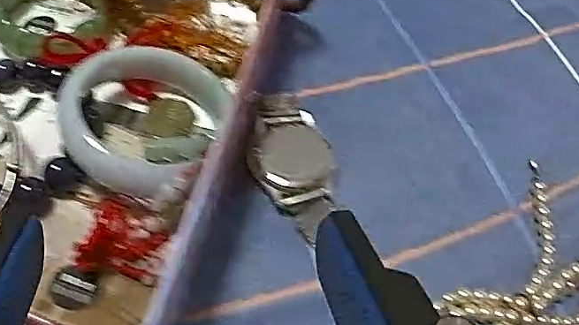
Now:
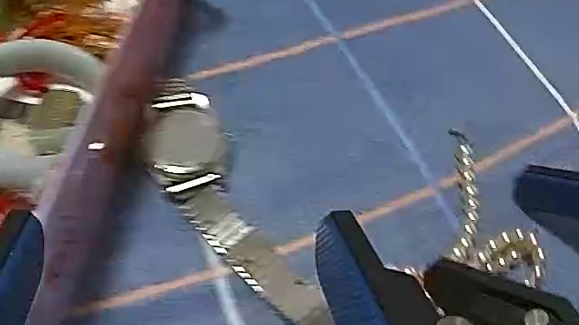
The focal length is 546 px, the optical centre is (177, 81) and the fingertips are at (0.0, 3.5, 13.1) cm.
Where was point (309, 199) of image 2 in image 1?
[409, 218]
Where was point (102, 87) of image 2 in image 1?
[232, 100]
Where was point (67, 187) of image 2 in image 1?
[210, 196]
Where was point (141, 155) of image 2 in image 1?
[253, 168]
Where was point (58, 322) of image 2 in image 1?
out of view
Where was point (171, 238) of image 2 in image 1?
[283, 248]
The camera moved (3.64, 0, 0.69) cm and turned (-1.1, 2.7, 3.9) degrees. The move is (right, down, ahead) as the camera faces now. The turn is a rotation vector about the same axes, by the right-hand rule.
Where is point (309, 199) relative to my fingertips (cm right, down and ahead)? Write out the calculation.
Match in image 1: (409, 218)
Lens distortion: too large to triangulate
Depth by eye ≈ 19.9 cm
Right of the camera ≈ 5.0 cm
Down from the camera ≈ 4.5 cm
From the fingertips = (right, down, depth) − fingertips = (5.0, 4.5, 19.9) − (0.0, 3.5, 13.1) = (5.0, 1.0, 6.8) cm
Between the fingers? no
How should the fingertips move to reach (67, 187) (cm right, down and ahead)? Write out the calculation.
Match in image 1: (210, 196)
Lens distortion: small
Without the rotation = (210, 196) rotated by (1.1, -2.7, -3.9) degrees = (192, 183)
Parallax in x = 192 − 67 = 125 px
Pixels from centre = 192 − 177 = 15 px
Depth = (focal length × move right − pixels from centre × move ahead) / parallax = (546 × 3.64 − 15 × 0.69) / 125 = (1987.44 − 10.35) / 125 = 1977.09 / 125 = 15.8 cm
Right of the camera ≈ -3.3 cm
Down from the camera ≈ 3.2 cm
From the fingertips = (right, down, depth) − fingertips = (-3.3, 3.2, 15.8) − (0.0, 3.5, 13.1) = (-3.3, -0.3, 2.7) cm
Between the fingers? no
